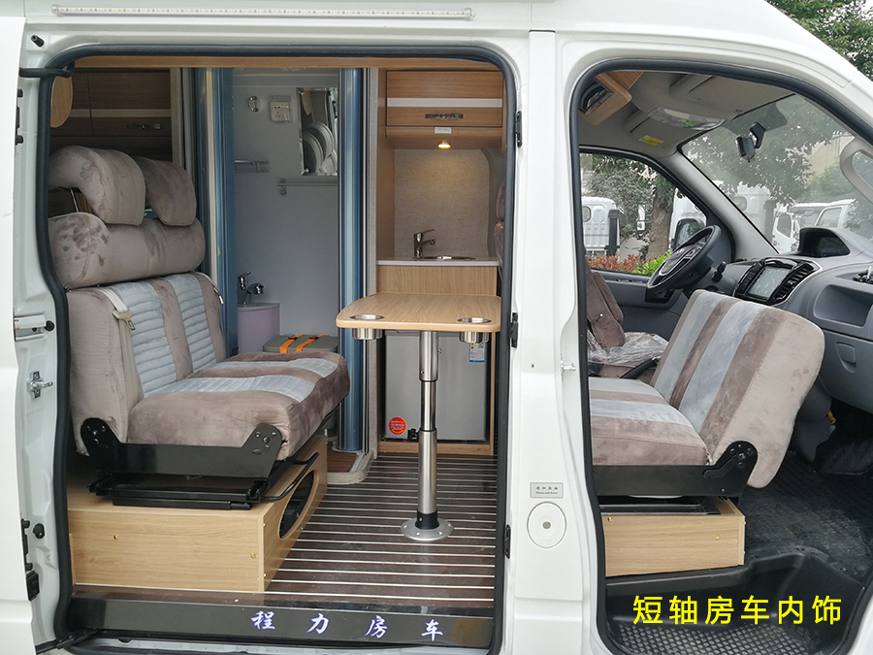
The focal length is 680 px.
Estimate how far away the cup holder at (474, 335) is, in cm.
182.0
